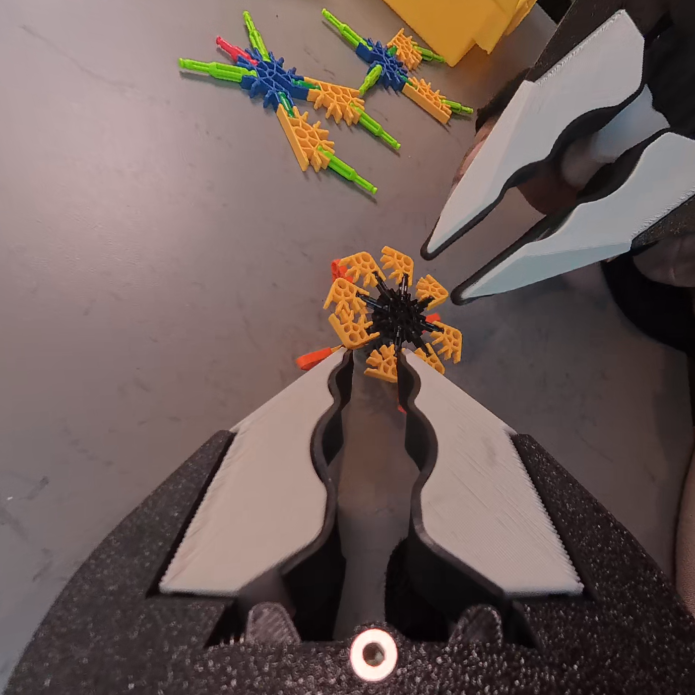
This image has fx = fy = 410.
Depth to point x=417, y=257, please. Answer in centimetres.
23.6cm
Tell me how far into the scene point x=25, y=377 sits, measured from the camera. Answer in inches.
5.2in
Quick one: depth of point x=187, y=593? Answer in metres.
0.061m
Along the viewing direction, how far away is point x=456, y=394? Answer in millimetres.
108mm
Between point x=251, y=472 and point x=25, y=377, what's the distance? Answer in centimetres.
9.2cm
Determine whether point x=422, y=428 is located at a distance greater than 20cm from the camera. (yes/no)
No
